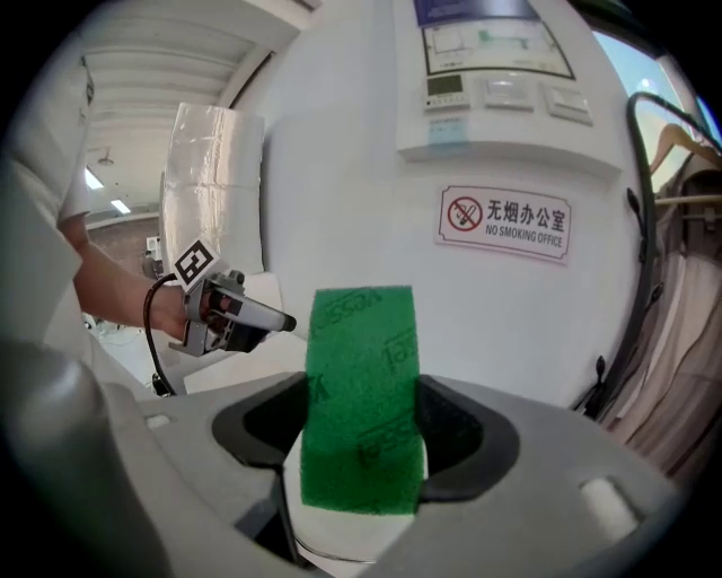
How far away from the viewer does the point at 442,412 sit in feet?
0.227

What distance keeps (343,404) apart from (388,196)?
40.0cm

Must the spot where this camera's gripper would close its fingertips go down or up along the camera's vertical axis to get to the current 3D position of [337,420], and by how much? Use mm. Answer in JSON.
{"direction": "down", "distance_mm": 31}

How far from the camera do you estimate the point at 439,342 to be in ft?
1.186

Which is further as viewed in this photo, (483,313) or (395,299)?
(483,313)

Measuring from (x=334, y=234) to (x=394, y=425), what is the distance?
46.3 centimetres

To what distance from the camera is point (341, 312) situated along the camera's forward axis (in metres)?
0.123

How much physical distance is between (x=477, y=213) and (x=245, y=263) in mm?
782

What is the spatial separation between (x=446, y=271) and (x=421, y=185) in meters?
0.190

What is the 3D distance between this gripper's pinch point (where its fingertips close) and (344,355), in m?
0.010

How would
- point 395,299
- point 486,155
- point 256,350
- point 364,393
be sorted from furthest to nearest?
point 256,350, point 486,155, point 395,299, point 364,393

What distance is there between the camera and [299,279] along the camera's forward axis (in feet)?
1.955

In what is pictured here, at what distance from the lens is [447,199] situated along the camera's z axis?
0.298 meters

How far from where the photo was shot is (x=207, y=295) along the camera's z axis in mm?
174

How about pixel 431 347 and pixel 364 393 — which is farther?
pixel 431 347

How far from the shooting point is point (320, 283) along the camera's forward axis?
1.769 ft

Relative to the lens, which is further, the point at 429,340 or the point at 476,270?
the point at 429,340

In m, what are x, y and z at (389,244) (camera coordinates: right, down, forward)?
(0.064, -0.104, 0.391)

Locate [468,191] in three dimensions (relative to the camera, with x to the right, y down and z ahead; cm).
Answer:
(20.4, -18.7, 27.1)

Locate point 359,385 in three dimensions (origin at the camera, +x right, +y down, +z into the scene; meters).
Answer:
(-0.002, 0.062, 0.100)

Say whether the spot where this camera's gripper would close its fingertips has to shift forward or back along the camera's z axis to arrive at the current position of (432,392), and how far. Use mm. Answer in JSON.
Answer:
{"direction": "back", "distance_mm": 26}

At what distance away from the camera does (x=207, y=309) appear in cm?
17.8

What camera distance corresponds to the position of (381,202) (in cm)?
37.8

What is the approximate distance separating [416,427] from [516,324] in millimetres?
317

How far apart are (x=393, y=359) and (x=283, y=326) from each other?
0.526 ft

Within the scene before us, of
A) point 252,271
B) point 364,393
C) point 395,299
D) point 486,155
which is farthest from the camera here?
point 252,271

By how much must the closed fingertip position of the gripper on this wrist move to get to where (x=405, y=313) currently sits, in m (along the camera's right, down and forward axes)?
(0.038, -0.035, 0.012)
